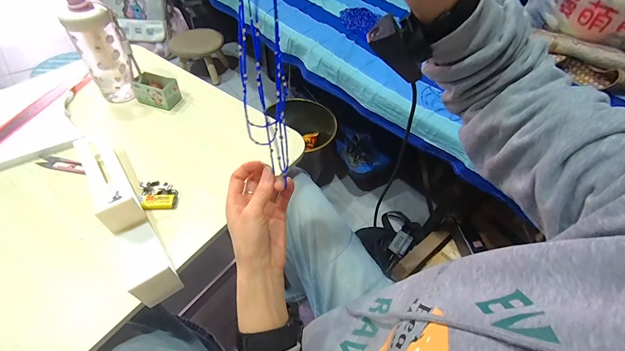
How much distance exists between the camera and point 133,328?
1.351ft

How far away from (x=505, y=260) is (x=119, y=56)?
684 mm

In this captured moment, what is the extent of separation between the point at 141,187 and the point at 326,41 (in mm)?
660

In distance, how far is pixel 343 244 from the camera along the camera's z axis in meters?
0.55

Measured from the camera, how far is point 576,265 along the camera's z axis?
227 millimetres

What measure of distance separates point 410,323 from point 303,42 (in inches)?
32.54

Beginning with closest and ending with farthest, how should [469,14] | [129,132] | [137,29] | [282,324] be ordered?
[469,14] < [282,324] < [129,132] < [137,29]

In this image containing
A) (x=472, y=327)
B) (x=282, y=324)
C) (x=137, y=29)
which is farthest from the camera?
(x=137, y=29)

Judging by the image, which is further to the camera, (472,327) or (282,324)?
(282,324)

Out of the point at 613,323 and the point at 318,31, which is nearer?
the point at 613,323

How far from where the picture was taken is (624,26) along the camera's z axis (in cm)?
76.2

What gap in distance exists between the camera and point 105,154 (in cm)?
49.6

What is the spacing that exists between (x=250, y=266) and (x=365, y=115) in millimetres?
618

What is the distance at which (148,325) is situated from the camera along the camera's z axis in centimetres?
43.3

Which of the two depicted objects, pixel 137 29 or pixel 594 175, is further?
pixel 137 29

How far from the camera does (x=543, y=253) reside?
0.25 metres

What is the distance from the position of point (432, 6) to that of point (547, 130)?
0.502ft

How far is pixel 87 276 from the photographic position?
1.343 ft

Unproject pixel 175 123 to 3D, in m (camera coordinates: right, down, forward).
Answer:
(-0.267, -0.101, 0.590)

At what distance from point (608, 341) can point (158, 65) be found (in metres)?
0.84

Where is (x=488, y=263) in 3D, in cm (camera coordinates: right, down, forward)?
(16.9, 8.4, 29.0)

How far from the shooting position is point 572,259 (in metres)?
0.23

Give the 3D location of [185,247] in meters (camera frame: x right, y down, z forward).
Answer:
(-0.179, 0.102, 0.427)
